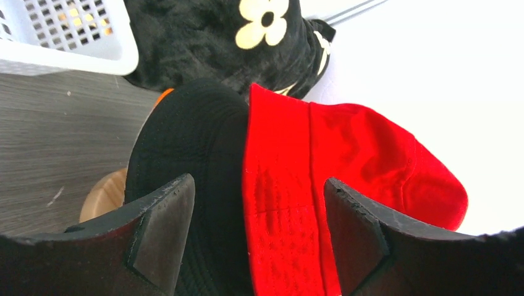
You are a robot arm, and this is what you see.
**Pushing the black hat at x=197, y=149 over toward the red hat at x=315, y=142: right or left, camera view?
(A) right (B) left**
(A)

**To make space for a caption beside the red hat at x=315, y=142, away from the black hat at x=197, y=149, should the image be padded on the right or left edge?
(A) right (B) left**
(A)

